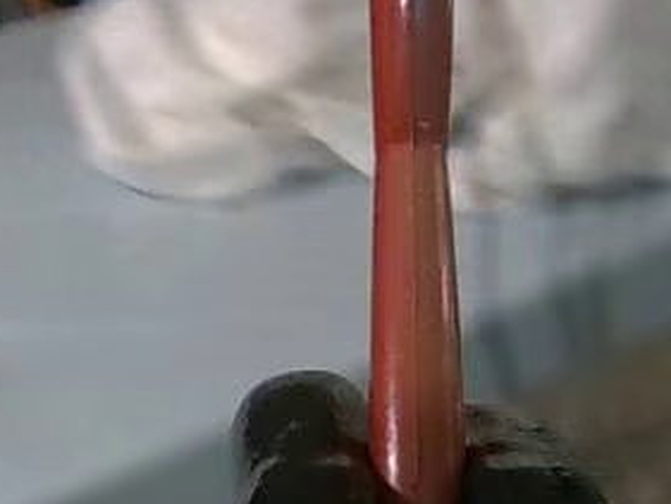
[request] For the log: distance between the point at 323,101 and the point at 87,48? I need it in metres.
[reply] roughly 0.131 m
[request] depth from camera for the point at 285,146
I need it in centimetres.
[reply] roughly 43.3 cm
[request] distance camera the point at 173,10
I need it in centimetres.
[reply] roughly 46.4 cm
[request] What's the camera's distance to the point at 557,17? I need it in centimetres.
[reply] roughly 40.7 cm
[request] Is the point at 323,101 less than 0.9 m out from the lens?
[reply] yep
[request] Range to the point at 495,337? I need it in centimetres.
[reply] roughly 33.3 cm
